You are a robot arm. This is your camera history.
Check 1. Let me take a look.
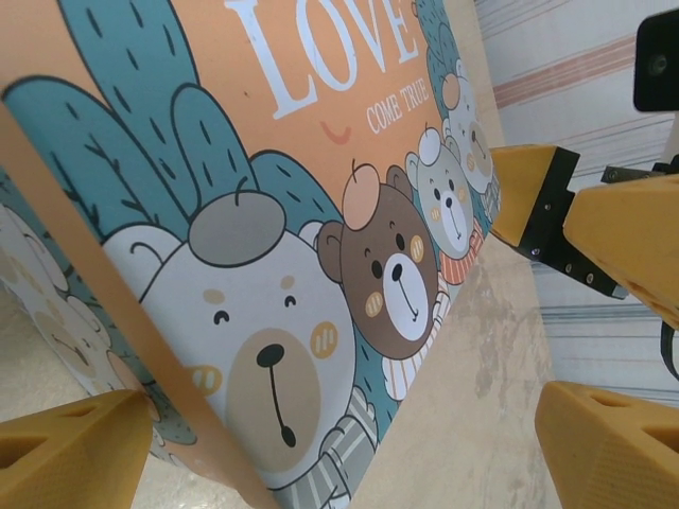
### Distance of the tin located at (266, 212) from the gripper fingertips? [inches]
Approx. 1.8 in.

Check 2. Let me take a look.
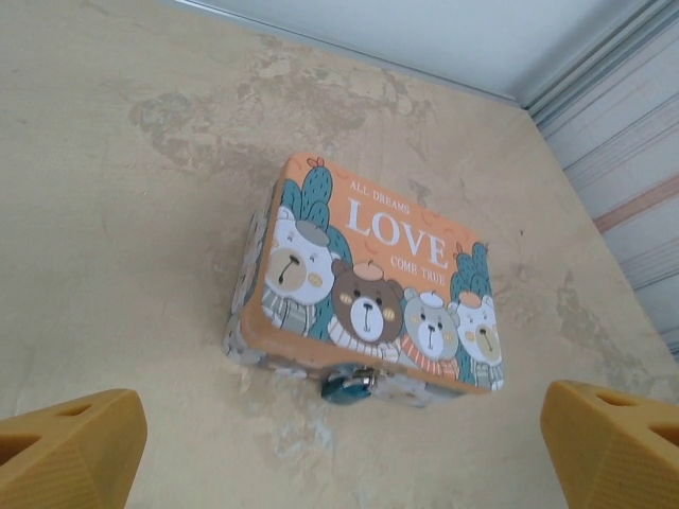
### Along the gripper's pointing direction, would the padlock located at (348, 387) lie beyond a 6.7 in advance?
No.

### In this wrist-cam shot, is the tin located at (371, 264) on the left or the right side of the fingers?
Right.

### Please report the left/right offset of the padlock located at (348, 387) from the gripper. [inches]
Right: 0.3 in.

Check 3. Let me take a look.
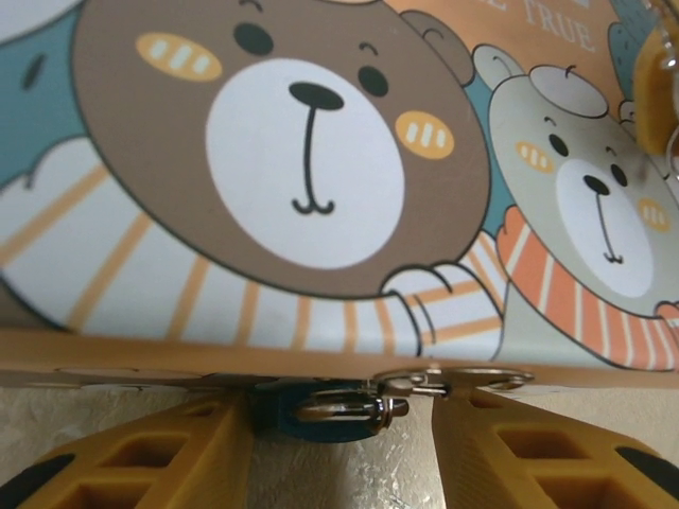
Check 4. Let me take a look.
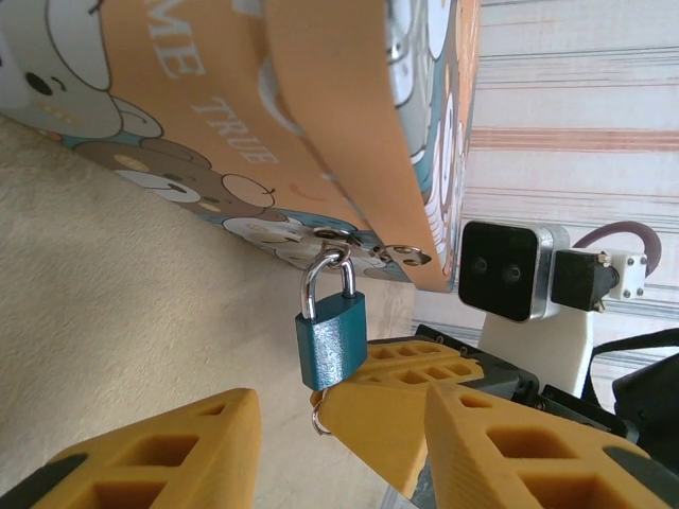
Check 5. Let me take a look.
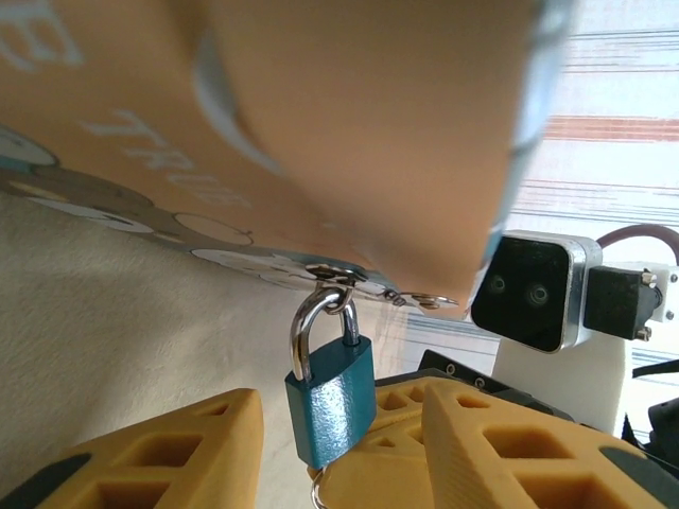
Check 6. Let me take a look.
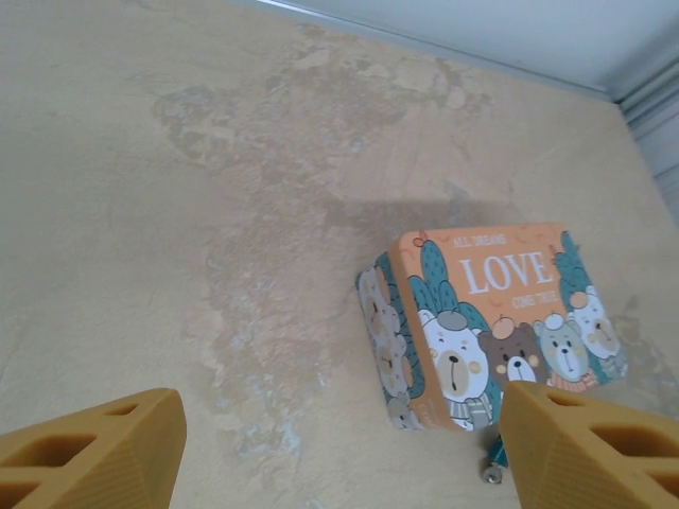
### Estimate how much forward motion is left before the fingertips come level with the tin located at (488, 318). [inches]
Approx. 6.3 in.

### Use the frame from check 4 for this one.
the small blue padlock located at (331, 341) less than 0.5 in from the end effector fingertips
No.

